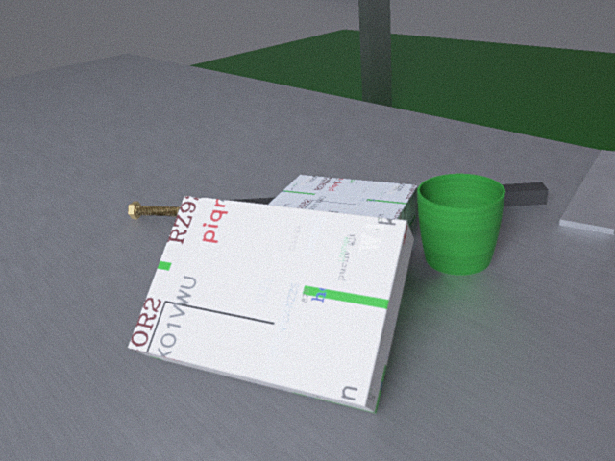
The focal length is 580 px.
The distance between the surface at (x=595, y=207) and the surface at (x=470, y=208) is 137 mm.
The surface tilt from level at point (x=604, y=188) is 0 degrees.
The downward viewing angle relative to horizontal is 28 degrees.
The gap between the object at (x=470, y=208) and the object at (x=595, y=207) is 62 mm.
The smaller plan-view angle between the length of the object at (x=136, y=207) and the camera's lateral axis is 14 degrees.
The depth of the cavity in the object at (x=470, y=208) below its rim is 39 mm.
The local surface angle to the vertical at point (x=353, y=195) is 90 degrees.
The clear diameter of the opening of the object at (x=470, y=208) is 49 mm.
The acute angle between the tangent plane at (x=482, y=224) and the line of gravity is 3 degrees.
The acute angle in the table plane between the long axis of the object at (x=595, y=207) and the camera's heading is 37 degrees.
